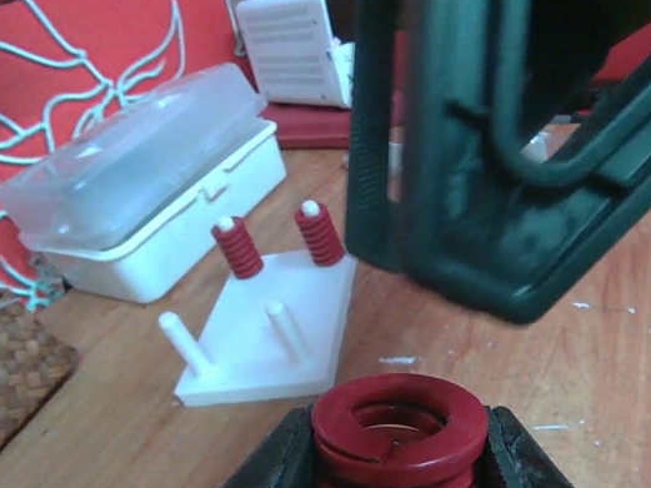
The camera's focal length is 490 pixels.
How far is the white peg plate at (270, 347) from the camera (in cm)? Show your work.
True span ≈ 13.0 cm
Edges: (166, 335), (345, 319)
Apparent span = √((345 − 166)² + (335 − 319)²) = 180 px
Distance = focal length × true span ÷ apparent span = 490 × 13.0 ÷ 180 = 35.4 cm
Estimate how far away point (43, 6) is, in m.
0.527
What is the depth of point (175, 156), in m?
0.481
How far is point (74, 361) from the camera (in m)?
0.437
